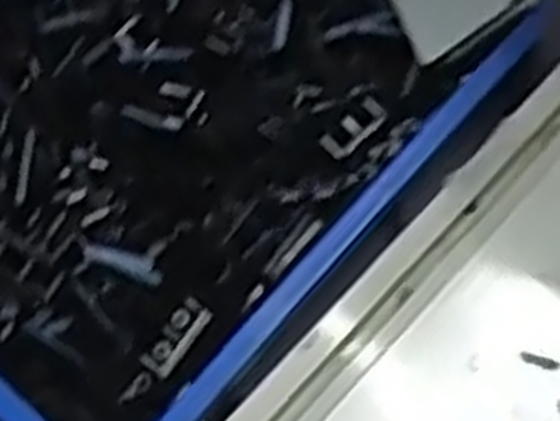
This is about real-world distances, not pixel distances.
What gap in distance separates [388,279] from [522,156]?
0.274 ft

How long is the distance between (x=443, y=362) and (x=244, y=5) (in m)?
0.29

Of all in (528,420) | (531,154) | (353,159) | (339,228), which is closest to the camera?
(528,420)

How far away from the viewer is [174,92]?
2.220ft

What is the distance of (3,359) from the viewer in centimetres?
61.3

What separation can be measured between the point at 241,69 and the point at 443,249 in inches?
8.76

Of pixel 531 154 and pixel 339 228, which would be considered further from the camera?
pixel 339 228

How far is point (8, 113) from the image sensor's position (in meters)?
0.66

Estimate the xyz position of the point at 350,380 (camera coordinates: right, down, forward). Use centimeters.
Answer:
(2.8, 6.9, 49.0)

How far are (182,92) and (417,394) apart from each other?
263 millimetres

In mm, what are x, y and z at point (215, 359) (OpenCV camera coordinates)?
(-31, 70, 569)

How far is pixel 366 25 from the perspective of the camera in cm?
68.6

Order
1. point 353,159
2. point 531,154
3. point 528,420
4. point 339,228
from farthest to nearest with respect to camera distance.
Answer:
point 353,159 > point 339,228 > point 531,154 > point 528,420

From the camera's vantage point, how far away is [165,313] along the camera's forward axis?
60.6cm

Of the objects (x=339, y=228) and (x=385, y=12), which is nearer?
(x=339, y=228)

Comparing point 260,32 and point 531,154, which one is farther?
point 260,32

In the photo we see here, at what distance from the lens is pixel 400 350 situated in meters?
0.49

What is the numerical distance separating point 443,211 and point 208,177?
0.18 m

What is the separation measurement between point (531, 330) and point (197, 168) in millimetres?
230

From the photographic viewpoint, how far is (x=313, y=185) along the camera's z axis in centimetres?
64.4

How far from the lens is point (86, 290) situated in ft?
2.09

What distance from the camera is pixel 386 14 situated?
27.16 inches

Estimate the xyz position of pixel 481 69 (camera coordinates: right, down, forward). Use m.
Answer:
(0.106, -0.074, 0.622)
